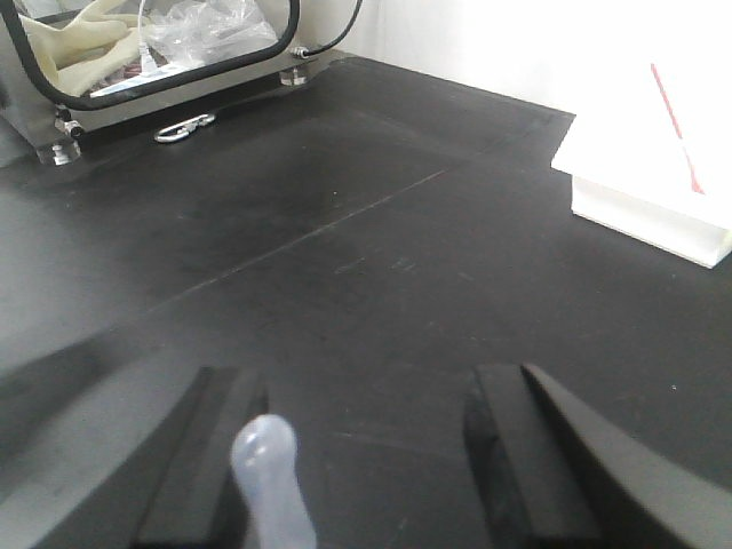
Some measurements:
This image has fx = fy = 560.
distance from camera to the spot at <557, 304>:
43.4 cm
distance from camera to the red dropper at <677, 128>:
51.6 cm
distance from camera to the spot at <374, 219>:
55.8 cm
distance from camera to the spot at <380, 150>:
68.9 cm
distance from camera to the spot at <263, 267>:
50.3 cm
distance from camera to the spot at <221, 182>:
64.7 cm
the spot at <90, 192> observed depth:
64.9 cm
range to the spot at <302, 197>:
60.6 cm
